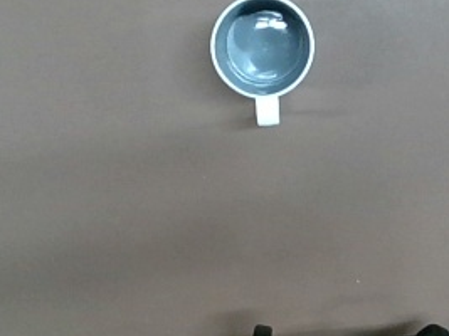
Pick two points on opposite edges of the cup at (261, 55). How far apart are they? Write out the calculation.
Physical span ≈ 8.6 cm
Opposite edges: (214, 28), (302, 78)
Apparent span = √((302 − 214)² + (78 − 28)²) = 101 px
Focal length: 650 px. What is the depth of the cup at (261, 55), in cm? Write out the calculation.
Distance from the camera = focal length × physical span ÷ apparent span = 650 × 8.6 ÷ 101 = 55.3 cm
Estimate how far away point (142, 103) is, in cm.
61.7
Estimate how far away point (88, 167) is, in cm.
62.8
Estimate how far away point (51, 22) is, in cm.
60.5
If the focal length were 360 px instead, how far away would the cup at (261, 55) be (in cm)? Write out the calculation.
Distance from the camera = focal length × physical span ÷ apparent span = 360 × 8.6 ÷ 101 = 30.7 cm
